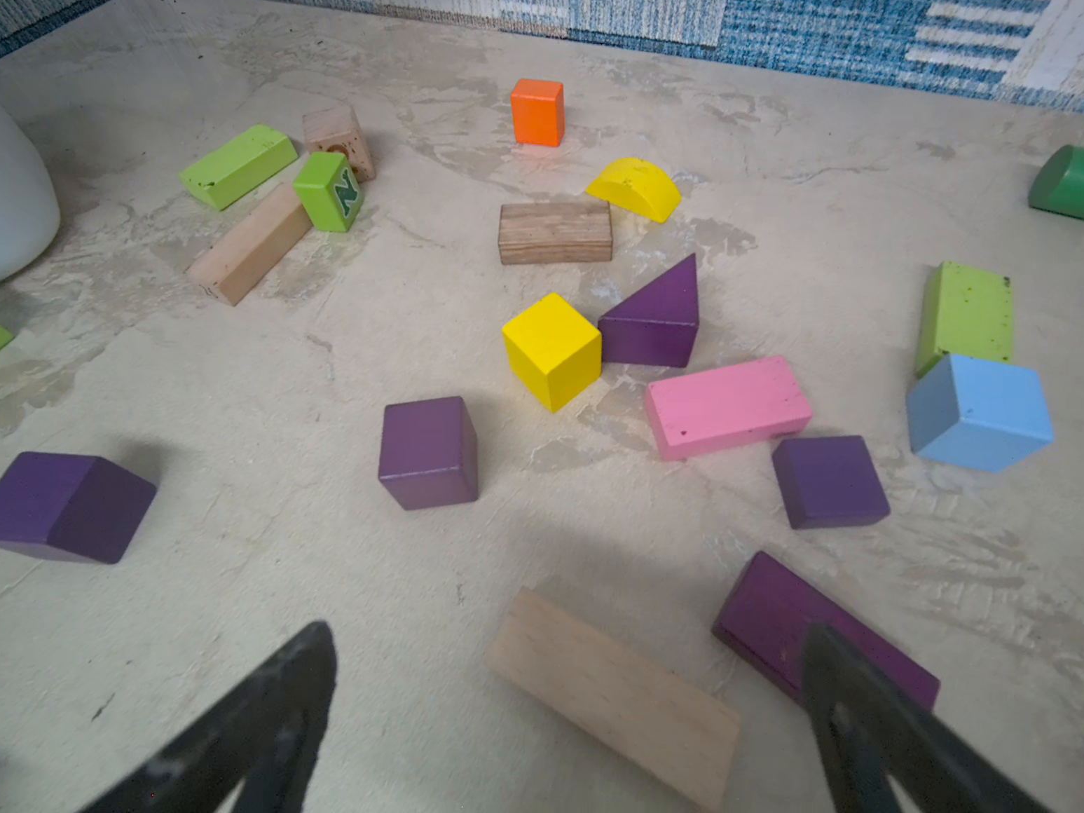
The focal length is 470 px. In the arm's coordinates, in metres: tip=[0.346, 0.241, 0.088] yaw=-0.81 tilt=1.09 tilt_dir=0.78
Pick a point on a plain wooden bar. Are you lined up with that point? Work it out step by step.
Plain wooden bar: at (614, 692)
Where the gripper would land if it went straight down: (578, 692)
Offset right in the image ≈ 0.011 m
Offset up in the image ≈ 0.001 m
Image right, in the arm's axes = (cos(yaw), sin(yaw)) = (cos(-0.81), sin(-0.81)) = (0.689, -0.724)
Image up, in the arm's axes = (-sin(yaw), cos(yaw)) = (0.724, 0.689)
Move = offset right × image right + offset up × image up = 0.011 × (0.689, -0.724) + 0.001 × (0.724, 0.689) = (0.008, -0.007) m
New position = tip + move = (0.346, 0.241) + (0.008, -0.007) = (0.354, 0.234) m
Distance to move = √(0.008² + (-0.007)²) = 0.011 m
Lined up (within 0.02 m)? 0.011 < 0.02, so yes
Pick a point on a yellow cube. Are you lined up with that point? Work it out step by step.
Yellow cube: at (550, 350)
Where the gripper would land if it went straight down: (578, 692)
Offset right in the image ≈ -0.011 m
Offset up in the image ≈ 0.109 m
Image right, in the arm's axes = (cos(yaw), sin(yaw)) = (cos(-0.81), sin(-0.81)) = (0.689, -0.724)
Image up, in the arm's axes = (-sin(yaw), cos(yaw)) = (0.724, 0.689)
Move = offset right × image right + offset up × image up = -0.011 × (0.689, -0.724) + 0.109 × (0.724, 0.689) = (0.071, 0.083) m
New position = tip + move = (0.346, 0.241) + (0.071, 0.083) = (0.417, 0.324) m
Distance to move = √(0.071² + 0.083²) = 0.109 m
Lined up (within 0.02 m)? 0.109 ≥ 0.02, so no
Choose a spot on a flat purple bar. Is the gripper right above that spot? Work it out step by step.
Flat purple bar: at (778, 612)
Where the gripper would land if it went straight down: (578, 692)
Offset right in the image ≈ 0.065 m
Offset up in the image ≈ 0.021 m
Image right, in the arm's axes = (cos(yaw), sin(yaw)) = (cos(-0.81), sin(-0.81)) = (0.689, -0.724)
Image up, in the arm's axes = (-sin(yaw), cos(yaw)) = (0.724, 0.689)
Move = offset right × image right + offset up × image up = 0.065 × (0.689, -0.724) + 0.021 × (0.724, 0.689) = (0.060, -0.033) m
New position = tip + move = (0.346, 0.241) + (0.060, -0.033) = (0.406, 0.208) m
Distance to move = √(0.060² + (-0.033)²) = 0.068 m
Lined up (within 0.02 m)? 0.068 ≥ 0.02, so no
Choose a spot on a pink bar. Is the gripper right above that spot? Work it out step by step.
Pink bar: at (727, 405)
Where the gripper would land if it went straight down: (578, 692)
Offset right in the image ≈ 0.061 m
Offset up in the image ≈ 0.094 m
Image right, in the arm's axes = (cos(yaw), sin(yaw)) = (cos(-0.81), sin(-0.81)) = (0.689, -0.724)
Image up, in the arm's axes = (-sin(yaw), cos(yaw)) = (0.724, 0.689)
Move = offset right × image right + offset up × image up = 0.061 × (0.689, -0.724) + 0.094 × (0.724, 0.689) = (0.110, 0.021) m
New position = tip + move = (0.346, 0.241) + (0.110, 0.021) = (0.456, 0.262) m
Distance to move = √(0.110² + 0.021²) = 0.112 m
Lined up (within 0.02 m)? 0.112 ≥ 0.02, so no
